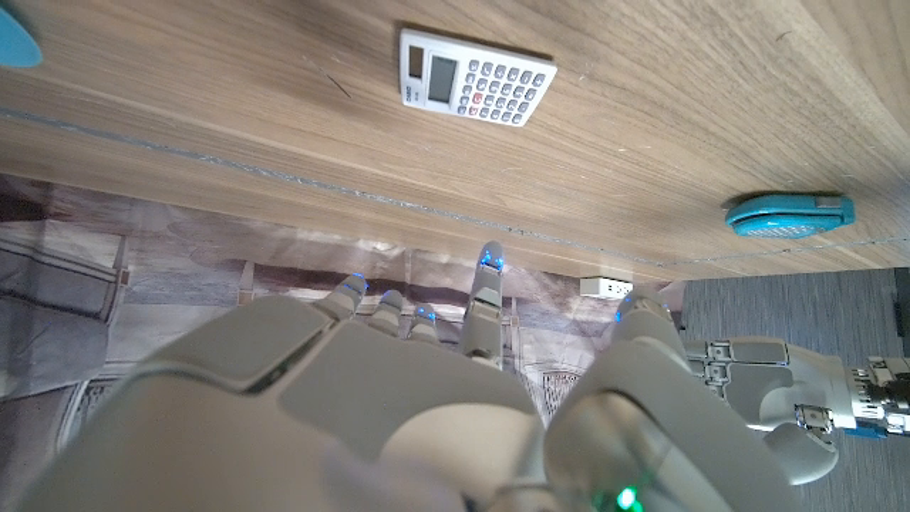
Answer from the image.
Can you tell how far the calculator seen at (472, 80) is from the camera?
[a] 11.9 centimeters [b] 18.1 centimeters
[b]

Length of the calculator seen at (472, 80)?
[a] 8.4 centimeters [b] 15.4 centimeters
[a]

